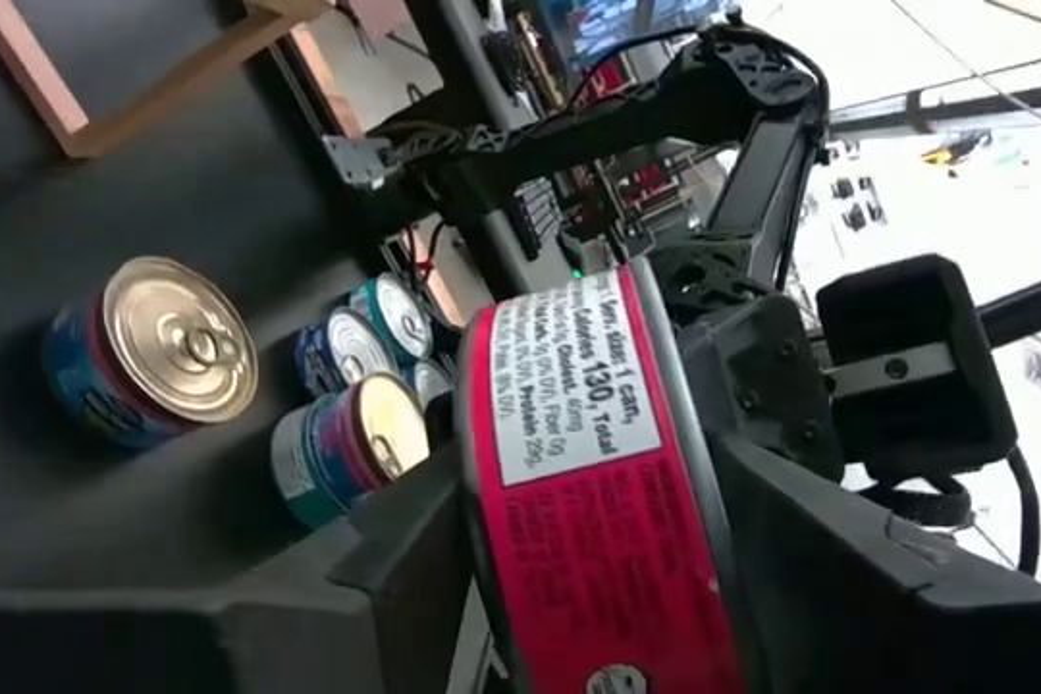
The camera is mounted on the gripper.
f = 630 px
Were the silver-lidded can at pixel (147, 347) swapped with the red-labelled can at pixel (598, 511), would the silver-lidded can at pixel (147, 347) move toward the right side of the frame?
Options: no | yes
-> yes
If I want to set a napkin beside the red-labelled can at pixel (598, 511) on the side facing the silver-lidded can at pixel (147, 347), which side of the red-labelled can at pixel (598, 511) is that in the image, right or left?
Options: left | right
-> left
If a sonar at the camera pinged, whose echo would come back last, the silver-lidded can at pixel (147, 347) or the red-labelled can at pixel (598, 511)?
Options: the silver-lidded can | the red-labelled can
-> the silver-lidded can
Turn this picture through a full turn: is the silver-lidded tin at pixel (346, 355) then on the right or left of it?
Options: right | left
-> left
